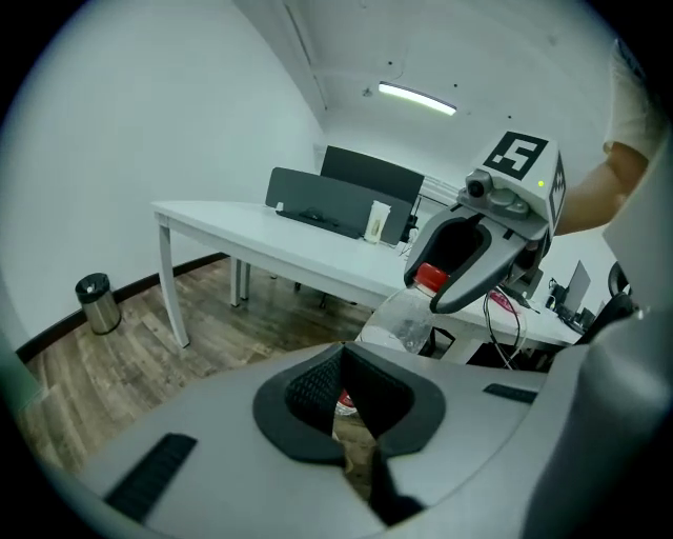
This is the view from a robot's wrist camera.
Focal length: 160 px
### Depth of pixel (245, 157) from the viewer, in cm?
142 cm.

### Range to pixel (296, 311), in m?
Roughly 1.30 m.

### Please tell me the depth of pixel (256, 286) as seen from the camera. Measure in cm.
Looks like 142 cm.

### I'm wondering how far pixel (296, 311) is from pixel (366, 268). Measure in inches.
My estimate is 43 in.

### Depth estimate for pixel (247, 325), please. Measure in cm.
98 cm.

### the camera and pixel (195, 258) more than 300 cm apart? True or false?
False

